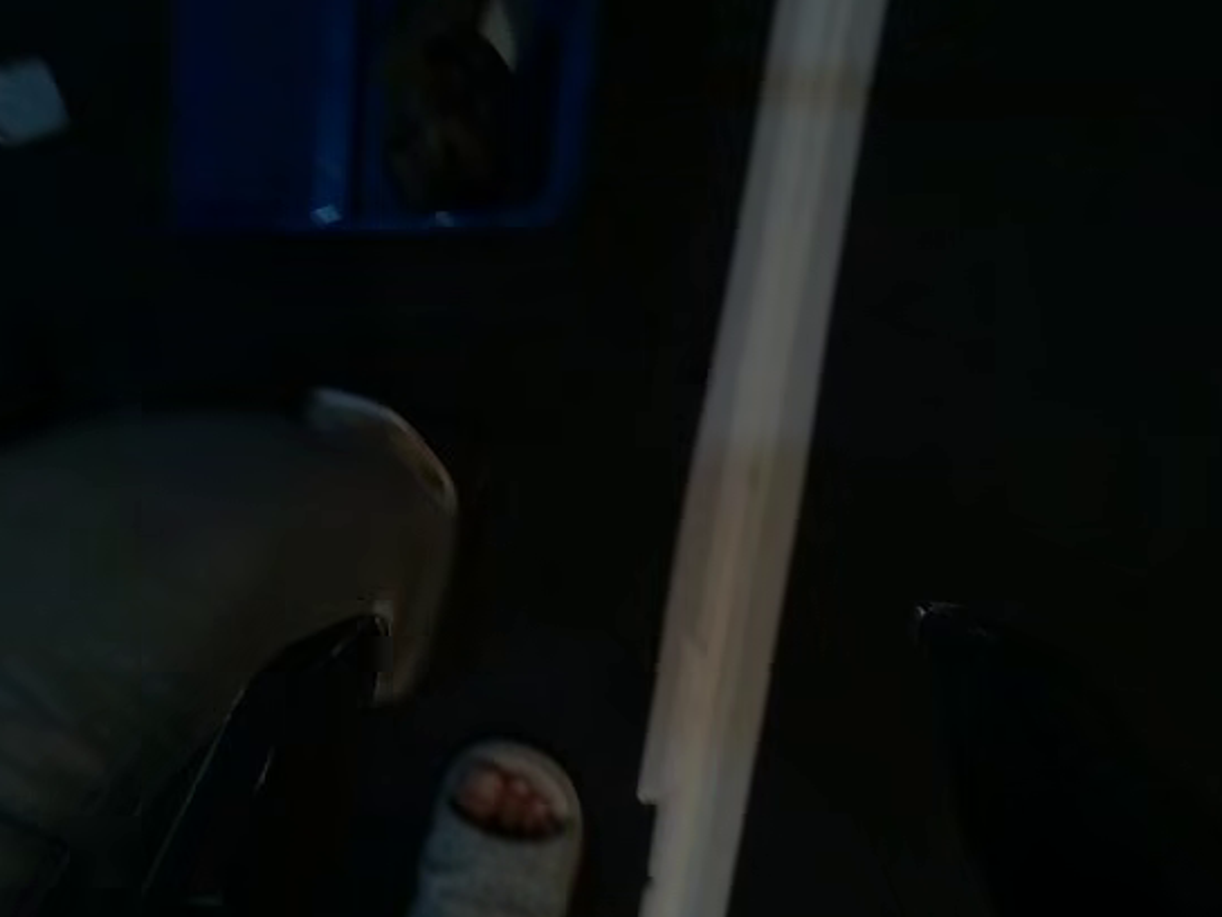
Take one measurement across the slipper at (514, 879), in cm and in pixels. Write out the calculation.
Actual span: about 10.0 cm
Endpoints: (422, 855), (570, 895)
Span in pixels = sqrt((570 - 422)^2 + (895 - 855)^2) = 153 px
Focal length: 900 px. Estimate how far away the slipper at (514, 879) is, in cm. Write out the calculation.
Distance = focal length * actual span / span in pixels = 900 * 10.0 / 153 = 58.8 cm
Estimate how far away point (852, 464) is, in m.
0.580
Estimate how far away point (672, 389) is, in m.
0.570
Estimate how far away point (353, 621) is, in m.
0.105
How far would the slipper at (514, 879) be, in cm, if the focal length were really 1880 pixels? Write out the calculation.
Distance = focal length * actual span / span in pixels = 1880 * 10.0 / 153 = 122.9 cm
